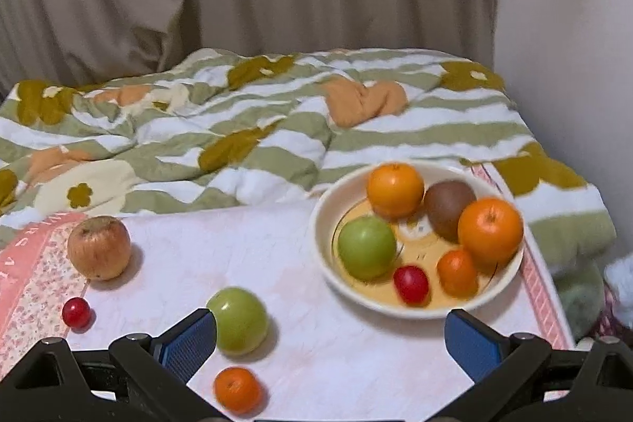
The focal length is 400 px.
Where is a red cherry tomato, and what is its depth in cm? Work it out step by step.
Pixel: (411, 283)
Opposite edges: (396, 289), (428, 281)
Size in pixels = sqrt((428 - 396)**2 + (289 - 281)**2) = 33 px
Actual size ~ 2.8 cm
Distance = focal length * actual size / size in pixels = 400 * 2.8 / 33 = 33.9 cm
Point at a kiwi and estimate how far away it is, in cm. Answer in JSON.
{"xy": [446, 199], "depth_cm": 36.2}
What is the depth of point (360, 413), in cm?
26.4
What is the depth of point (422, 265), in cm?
35.4
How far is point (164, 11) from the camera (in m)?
1.111
